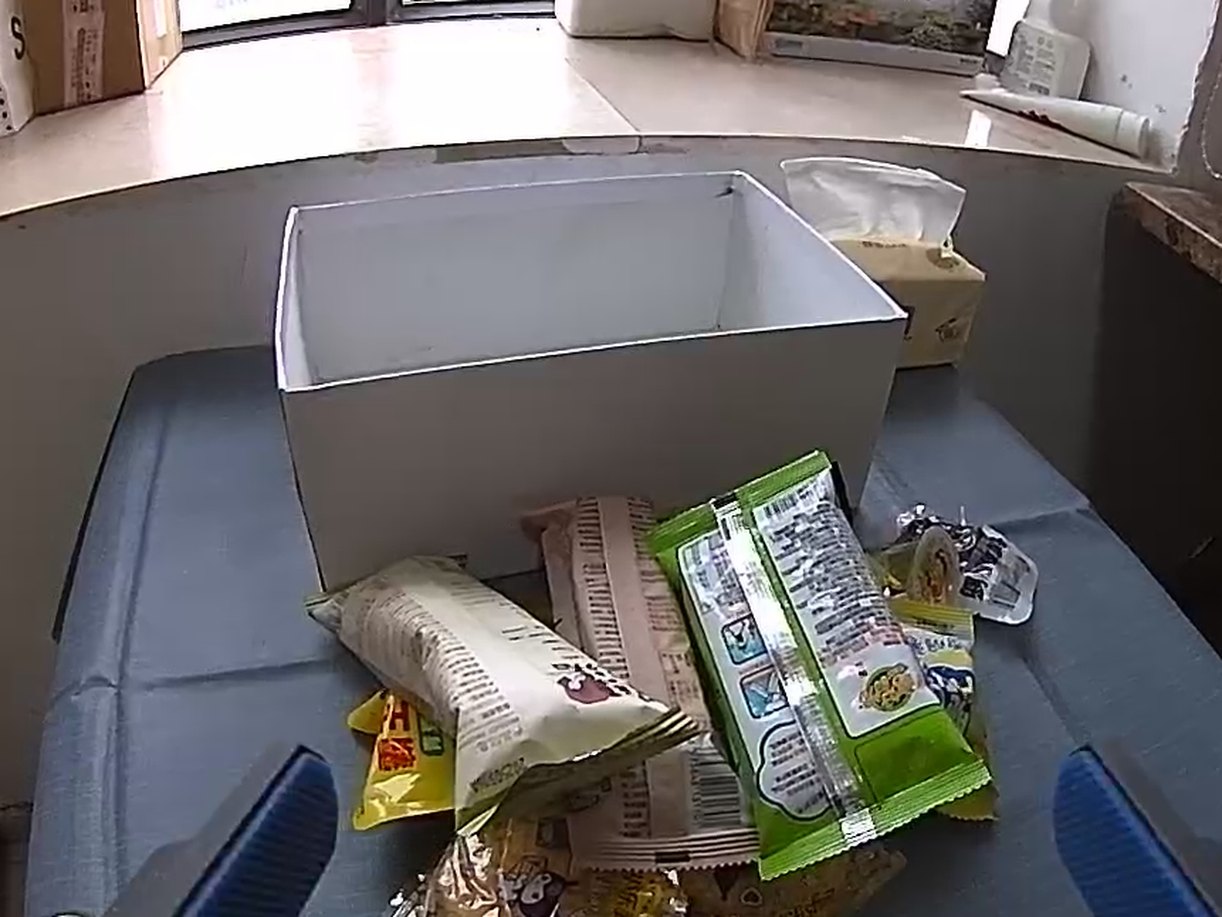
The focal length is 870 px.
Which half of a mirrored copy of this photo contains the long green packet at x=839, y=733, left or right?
Left.

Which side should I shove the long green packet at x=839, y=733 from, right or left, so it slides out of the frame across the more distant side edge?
Right.

